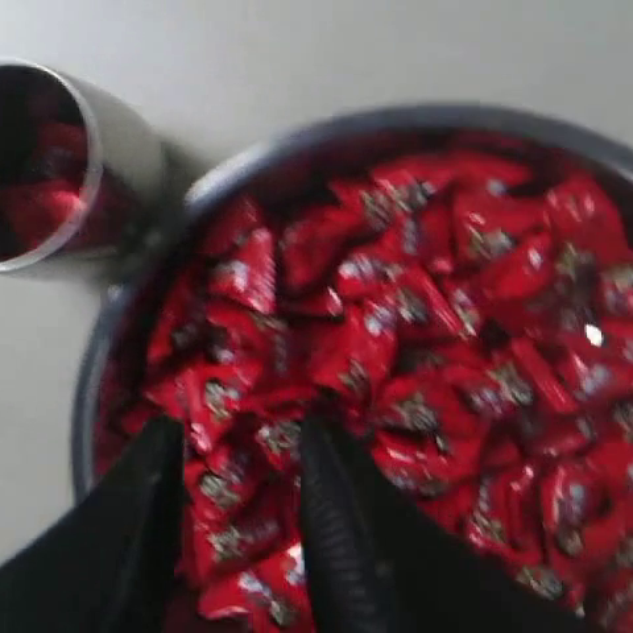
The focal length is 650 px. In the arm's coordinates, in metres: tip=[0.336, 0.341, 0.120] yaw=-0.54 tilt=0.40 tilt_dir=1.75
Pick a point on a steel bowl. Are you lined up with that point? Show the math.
Steel bowl: pixel (284, 168)
Going straight down, the gripper lands at: (322, 365)
Gap right in the image ≈ -0.015 m
Gap up in the image ≈ 0.067 m
Image right, in the arm's axes = (cos(yaw), sin(yaw)) = (cos(-0.54), sin(-0.54)) = (0.858, -0.514)
Image up, in the arm's axes = (-sin(yaw), cos(yaw)) = (0.514, 0.858)
Move = gap right × image right + gap up × image up = -0.015 × (0.858, -0.514) + 0.067 × (0.514, 0.858) = (0.022, 0.065) m
Goal = tip + move = (0.336, 0.341) + (0.022, 0.065) = (0.358, 0.406) m
Distance to move = √(0.022² + 0.065²) = 0.069 m
Lined up (within 0.02 m)? 0.069 ≥ 0.02, so no
